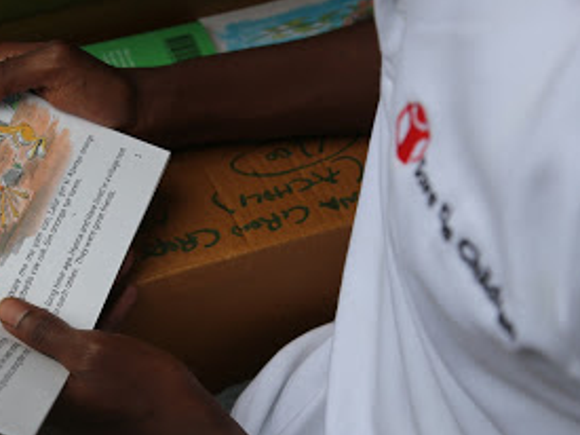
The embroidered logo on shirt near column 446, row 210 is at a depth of 53 centimeters.
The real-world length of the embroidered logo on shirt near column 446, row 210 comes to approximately 9 centimeters.
